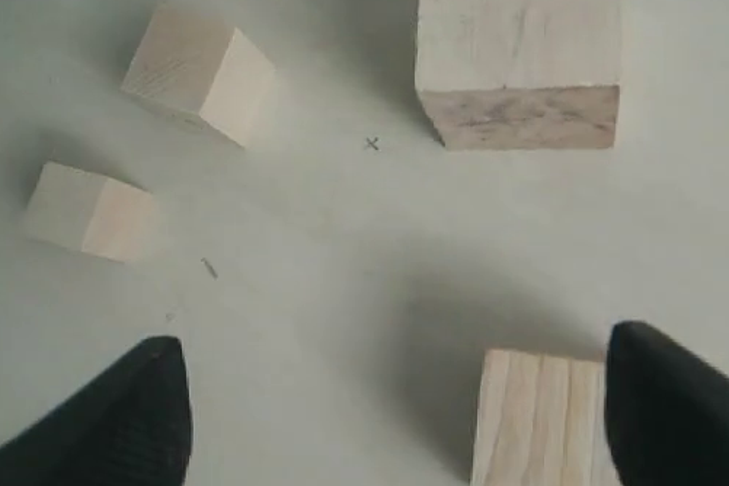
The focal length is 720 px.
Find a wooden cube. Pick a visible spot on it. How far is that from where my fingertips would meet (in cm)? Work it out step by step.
Where the fingertips would meet: pixel (394, 385), depth ≈ 12.0 cm
Wooden cube: pixel (518, 35), depth ≈ 27.1 cm
Forward = object depth - fingertip depth = 27.1 - 12.0 = 15.1 cm
Right of the fingertips ≈ 4.9 cm
Down from the fingertips ≈ -9.0 cm
Total distance = sqrt(forward^2 + right^2 + down^2) = sqrt(15.1^2 + 4.9^2 + (-9.0)^2) = 18.2 cm
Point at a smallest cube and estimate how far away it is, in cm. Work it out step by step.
Pixel: (85, 211)
Edges: (78, 250), (102, 177)
Span in pixels = sqrt((102 - 78)^2 + (250 - 177)^2) = 77 px
Physical span ≈ 3.7 cm
Depth = focal length * physical span / span in pixels = 720 * 3.7 / 77 = 34.6 cm
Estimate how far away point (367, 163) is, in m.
0.362
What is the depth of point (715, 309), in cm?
30.4
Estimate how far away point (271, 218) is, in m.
0.368
